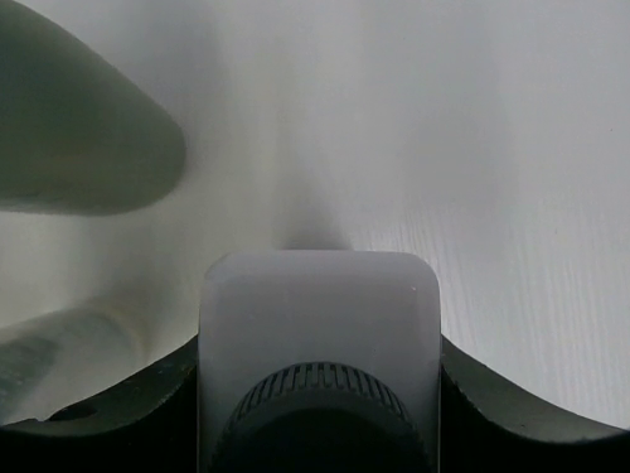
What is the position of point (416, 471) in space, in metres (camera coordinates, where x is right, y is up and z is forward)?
(0.015, -0.034, 0.070)

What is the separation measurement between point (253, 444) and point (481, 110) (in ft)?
0.74

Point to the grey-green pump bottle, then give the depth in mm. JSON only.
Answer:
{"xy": [52, 131], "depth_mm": 135}

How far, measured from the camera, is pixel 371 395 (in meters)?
0.07

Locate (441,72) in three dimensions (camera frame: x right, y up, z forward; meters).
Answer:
(0.065, 0.084, 0.252)

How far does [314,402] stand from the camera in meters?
0.07

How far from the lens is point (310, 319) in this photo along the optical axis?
0.287 ft

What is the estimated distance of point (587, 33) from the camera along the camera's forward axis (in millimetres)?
253

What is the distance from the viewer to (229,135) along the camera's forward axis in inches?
9.89

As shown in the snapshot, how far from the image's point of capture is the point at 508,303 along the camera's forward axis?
254mm

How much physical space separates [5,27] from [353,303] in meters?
0.11

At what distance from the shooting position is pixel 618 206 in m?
0.25

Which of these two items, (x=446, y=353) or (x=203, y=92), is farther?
(x=203, y=92)

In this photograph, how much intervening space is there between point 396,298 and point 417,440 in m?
0.03

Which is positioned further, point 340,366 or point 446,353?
point 446,353

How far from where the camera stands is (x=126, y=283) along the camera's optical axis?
0.25m

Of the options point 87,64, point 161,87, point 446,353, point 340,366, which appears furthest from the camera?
point 161,87

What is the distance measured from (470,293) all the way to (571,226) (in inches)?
2.53
